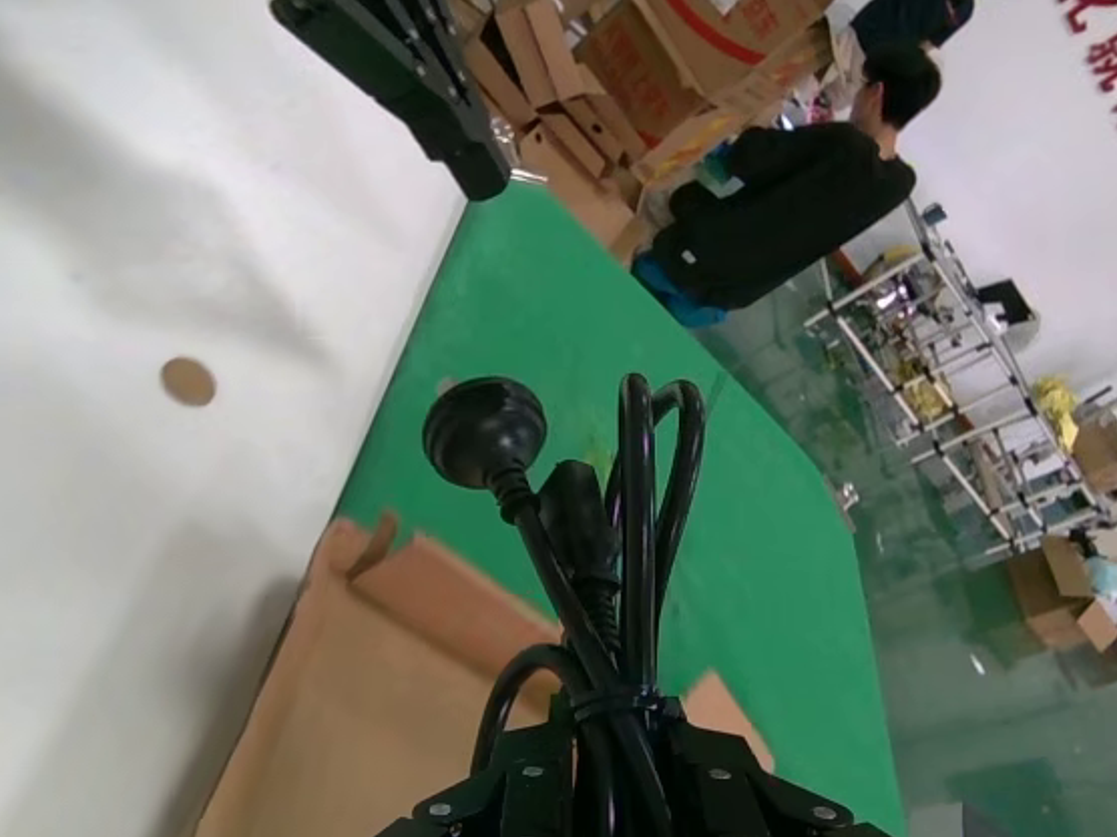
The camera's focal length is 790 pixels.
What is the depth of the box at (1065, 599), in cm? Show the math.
Physical size ≈ 41.0 cm
Opposite edges: (1025, 623), (1089, 585)
Size in pixels = √((1089 − 1025)² + (623 − 585)²) = 74 px
Distance from the camera = focal length × physical size ÷ size in pixels = 790 × 41.0 ÷ 74 = 437.7 cm
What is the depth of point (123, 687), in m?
0.289
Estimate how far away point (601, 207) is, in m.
1.621
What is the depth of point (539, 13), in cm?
154.5
